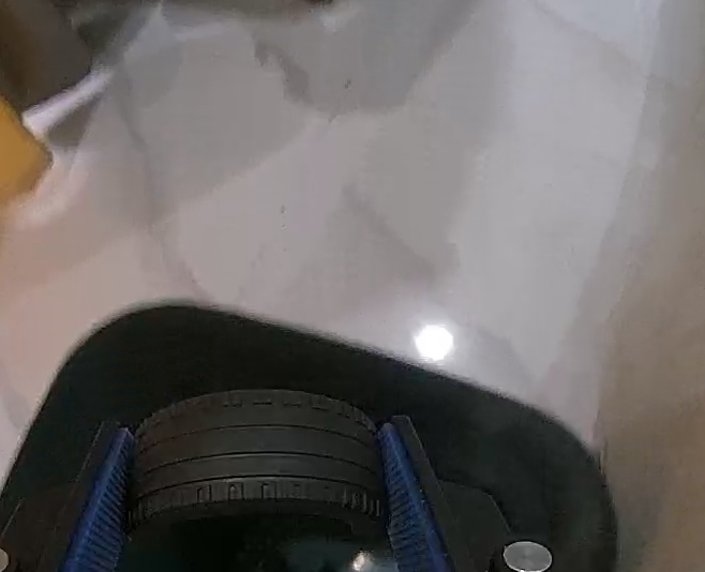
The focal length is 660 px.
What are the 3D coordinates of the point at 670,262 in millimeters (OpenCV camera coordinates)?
(165, -10, 313)

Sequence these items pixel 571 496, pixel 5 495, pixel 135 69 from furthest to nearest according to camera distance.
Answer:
1. pixel 135 69
2. pixel 5 495
3. pixel 571 496

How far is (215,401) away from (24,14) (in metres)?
0.589

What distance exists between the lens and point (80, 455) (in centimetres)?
25.3

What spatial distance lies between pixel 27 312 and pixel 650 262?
21.41 inches

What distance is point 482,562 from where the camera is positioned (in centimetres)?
8.2

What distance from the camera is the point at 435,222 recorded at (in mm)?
549

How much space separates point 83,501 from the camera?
0.293 feet

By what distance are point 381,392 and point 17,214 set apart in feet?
1.815

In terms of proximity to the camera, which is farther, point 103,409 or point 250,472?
point 103,409

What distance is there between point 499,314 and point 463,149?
0.153 meters

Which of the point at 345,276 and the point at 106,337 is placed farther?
the point at 345,276

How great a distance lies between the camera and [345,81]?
0.613 metres

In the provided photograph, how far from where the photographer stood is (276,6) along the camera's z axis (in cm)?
66.4

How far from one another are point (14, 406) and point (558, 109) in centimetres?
57.6

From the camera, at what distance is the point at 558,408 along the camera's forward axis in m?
0.477

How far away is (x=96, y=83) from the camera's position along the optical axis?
2.210 ft

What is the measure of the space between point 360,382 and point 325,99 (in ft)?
1.436

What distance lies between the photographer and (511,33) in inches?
23.75

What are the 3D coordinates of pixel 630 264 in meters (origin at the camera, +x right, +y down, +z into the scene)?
(0.229, -0.016, 0.506)

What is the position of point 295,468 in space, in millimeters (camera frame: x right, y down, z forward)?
(-9, 30, 103)

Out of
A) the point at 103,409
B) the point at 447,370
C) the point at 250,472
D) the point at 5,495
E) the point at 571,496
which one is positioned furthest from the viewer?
the point at 447,370

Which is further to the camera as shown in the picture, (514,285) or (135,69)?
(135,69)
